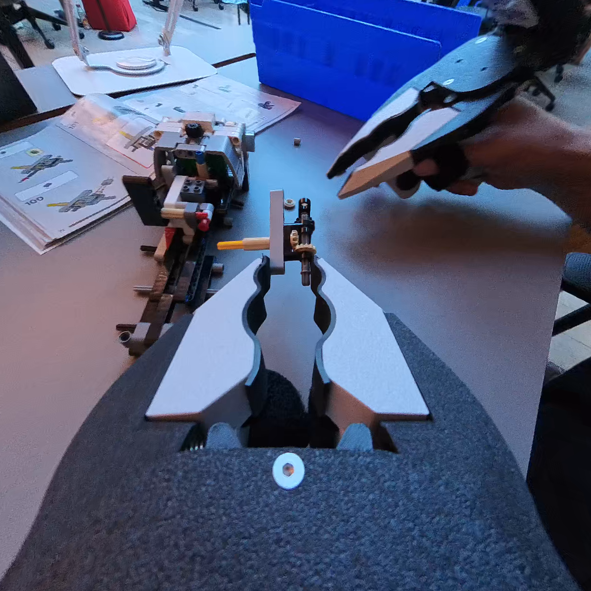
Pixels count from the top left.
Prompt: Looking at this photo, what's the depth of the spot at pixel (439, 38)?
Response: Roughly 41.4 centimetres from the viewpoint.

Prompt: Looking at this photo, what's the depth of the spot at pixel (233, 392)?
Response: Roughly 6.8 centimetres from the viewpoint.

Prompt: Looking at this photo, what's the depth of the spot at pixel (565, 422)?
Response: Roughly 24.7 centimetres from the viewpoint.

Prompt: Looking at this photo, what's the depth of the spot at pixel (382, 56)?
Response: Roughly 31.6 centimetres from the viewpoint.

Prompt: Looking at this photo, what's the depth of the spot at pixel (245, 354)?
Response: Roughly 7.9 centimetres from the viewpoint.

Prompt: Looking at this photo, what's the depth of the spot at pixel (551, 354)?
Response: Roughly 100.8 centimetres from the viewpoint.

